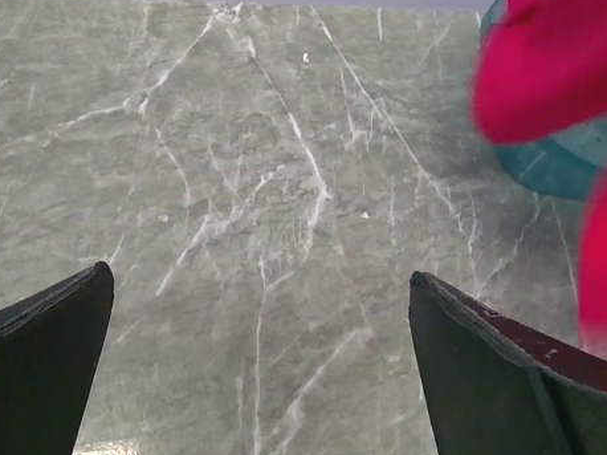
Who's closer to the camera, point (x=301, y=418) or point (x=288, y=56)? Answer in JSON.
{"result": "point (x=301, y=418)"}

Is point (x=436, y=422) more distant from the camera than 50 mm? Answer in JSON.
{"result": true}

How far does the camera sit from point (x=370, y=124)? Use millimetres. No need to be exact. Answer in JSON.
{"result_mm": 535}

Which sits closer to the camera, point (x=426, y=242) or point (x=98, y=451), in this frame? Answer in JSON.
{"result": "point (x=98, y=451)"}

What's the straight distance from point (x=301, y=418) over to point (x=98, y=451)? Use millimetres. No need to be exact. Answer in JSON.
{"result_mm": 135}

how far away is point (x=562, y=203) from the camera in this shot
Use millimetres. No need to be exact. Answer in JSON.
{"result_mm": 552}

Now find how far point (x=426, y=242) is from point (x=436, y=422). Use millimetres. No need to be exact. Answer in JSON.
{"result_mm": 360}

